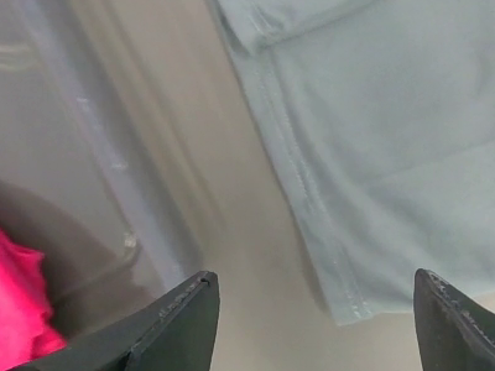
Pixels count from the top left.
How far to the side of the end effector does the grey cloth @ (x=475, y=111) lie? From here, 9.0 cm to the right.
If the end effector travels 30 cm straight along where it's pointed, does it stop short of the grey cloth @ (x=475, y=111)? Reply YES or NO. NO
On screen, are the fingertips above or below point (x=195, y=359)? In the 2D image, the fingertips are above point (x=195, y=359).
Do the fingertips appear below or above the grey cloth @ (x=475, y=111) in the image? In the image, the fingertips are below the grey cloth @ (x=475, y=111).
